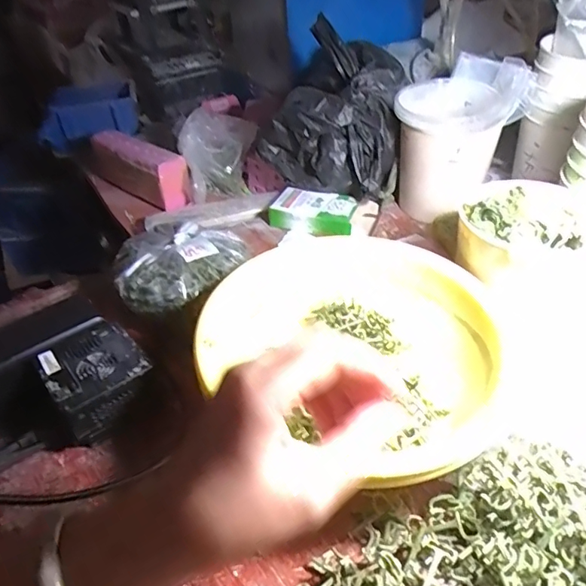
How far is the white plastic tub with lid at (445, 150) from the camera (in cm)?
60.5
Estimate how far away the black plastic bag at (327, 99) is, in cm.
62.0
